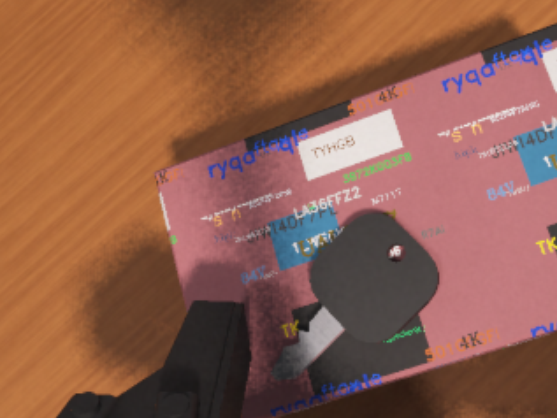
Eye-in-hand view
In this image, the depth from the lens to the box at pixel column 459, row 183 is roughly 14.9cm.
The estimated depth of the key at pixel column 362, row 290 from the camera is 14.7cm.
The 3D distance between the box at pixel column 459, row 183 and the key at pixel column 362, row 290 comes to 3.1cm.
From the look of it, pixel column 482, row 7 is 19.3cm from the camera.
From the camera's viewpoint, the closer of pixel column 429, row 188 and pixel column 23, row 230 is pixel column 429, row 188.
